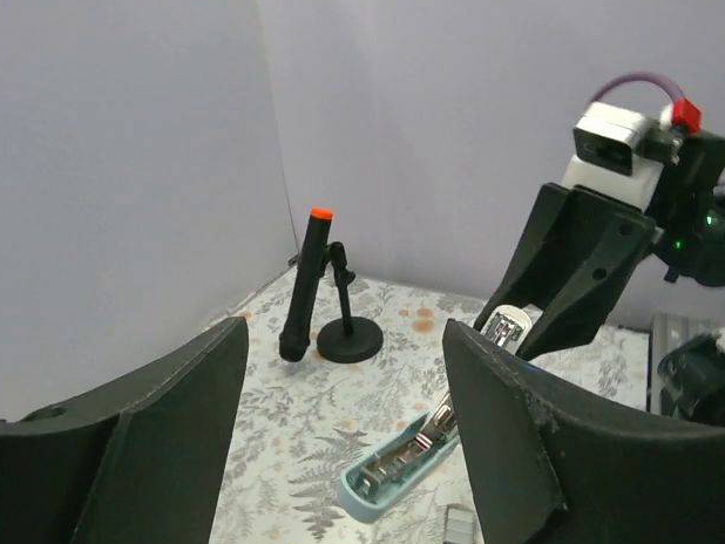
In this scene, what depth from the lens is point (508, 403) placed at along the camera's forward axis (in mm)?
91

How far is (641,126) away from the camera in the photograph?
0.28m

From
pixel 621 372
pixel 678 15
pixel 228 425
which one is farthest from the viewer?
pixel 621 372

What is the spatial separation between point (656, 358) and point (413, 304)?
399mm

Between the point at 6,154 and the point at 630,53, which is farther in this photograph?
the point at 630,53

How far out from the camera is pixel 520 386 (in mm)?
89

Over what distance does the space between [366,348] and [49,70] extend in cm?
58.8

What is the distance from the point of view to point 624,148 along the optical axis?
0.934ft

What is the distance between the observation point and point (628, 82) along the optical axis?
0.66m

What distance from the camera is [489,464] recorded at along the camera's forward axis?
10.3cm

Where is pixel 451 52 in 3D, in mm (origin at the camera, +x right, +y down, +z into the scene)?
(143, -355, 743)

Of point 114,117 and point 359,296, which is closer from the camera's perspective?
point 114,117

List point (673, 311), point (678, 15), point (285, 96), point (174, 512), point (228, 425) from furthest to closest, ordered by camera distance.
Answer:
point (285, 96) → point (673, 311) → point (678, 15) → point (228, 425) → point (174, 512)

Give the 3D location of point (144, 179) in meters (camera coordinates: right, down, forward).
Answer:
(-0.347, -0.147, 0.722)

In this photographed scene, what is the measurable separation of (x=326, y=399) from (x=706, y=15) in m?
0.71

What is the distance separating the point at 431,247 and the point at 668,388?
1.620 feet

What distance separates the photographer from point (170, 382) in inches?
3.49

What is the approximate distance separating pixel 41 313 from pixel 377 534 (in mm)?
527

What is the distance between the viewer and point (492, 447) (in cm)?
10.1

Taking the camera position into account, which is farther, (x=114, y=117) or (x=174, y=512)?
(x=114, y=117)

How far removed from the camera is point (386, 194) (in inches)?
36.33

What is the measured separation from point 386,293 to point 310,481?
0.43 metres

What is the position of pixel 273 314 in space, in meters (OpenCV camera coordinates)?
(-0.172, 0.083, 0.889)
